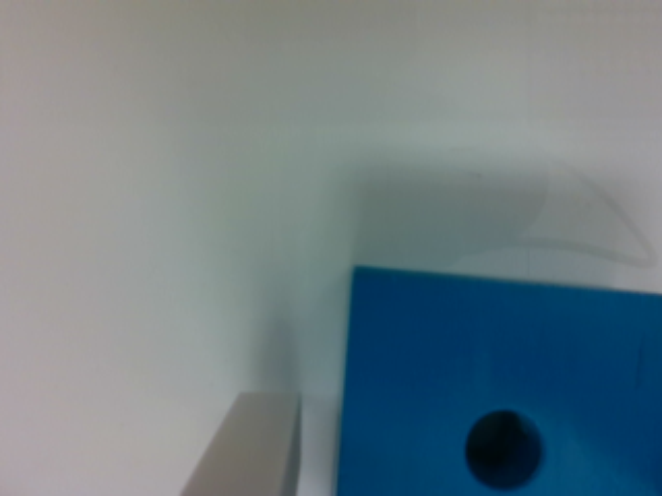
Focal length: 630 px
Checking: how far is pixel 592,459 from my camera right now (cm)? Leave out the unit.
13.2
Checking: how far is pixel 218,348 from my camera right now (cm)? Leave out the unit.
15.9
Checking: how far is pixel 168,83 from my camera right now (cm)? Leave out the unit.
15.7
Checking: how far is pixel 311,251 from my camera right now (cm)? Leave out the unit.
15.9
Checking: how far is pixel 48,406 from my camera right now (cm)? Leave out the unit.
15.8
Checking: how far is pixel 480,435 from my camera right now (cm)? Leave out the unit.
14.7
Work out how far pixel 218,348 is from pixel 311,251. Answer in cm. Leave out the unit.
3.4
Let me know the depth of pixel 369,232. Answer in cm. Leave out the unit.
15.9
